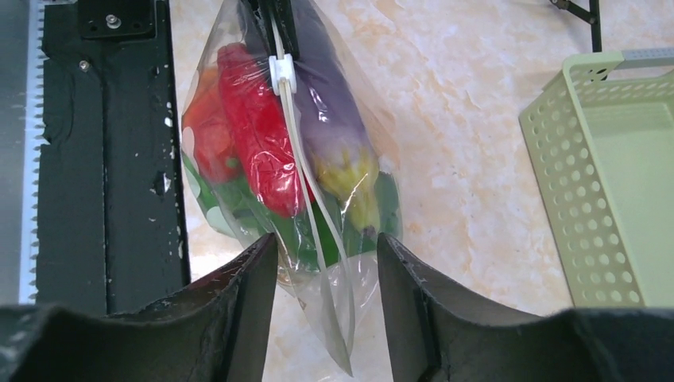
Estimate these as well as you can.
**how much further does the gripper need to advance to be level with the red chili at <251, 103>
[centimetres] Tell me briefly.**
The approach depth from the fingertips to the red chili at <251, 103> is about 5.0 cm.

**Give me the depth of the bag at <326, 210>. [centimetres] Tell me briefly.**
The camera sees the bag at <326, 210> at a depth of 14.7 cm.

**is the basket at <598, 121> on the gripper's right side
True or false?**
true

